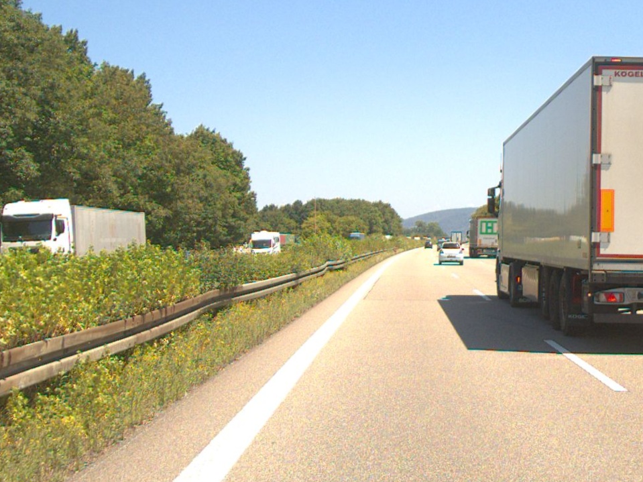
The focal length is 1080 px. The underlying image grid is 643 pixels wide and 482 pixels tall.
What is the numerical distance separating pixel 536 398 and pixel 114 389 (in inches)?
159

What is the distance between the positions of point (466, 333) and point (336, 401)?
26.4ft

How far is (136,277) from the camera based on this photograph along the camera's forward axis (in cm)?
1143

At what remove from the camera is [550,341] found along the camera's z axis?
54.8 ft

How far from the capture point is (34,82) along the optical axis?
262 feet

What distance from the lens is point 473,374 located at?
12469 mm

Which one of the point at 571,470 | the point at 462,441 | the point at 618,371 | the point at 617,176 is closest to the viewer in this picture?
the point at 571,470

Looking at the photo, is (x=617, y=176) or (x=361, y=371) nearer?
(x=361, y=371)

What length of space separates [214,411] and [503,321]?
12159 mm

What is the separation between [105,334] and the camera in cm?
1009

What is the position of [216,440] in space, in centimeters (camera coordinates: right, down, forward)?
(-79, 145, 838)

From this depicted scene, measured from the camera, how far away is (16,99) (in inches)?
2964

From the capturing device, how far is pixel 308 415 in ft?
31.7

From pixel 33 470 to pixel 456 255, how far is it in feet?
217

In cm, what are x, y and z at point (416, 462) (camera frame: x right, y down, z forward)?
(67, 149, 763)

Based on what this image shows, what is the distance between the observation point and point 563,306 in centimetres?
1852

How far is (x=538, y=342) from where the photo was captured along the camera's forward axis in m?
16.7

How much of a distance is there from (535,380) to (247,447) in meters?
4.87

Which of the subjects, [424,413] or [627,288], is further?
[627,288]

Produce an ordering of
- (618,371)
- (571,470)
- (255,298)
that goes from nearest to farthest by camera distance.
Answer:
(571,470), (618,371), (255,298)

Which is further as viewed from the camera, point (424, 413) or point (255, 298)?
point (255, 298)

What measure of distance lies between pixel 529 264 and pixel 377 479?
59.7 ft

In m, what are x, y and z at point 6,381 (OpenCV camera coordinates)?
(-2.19, 0.93, 7.82)
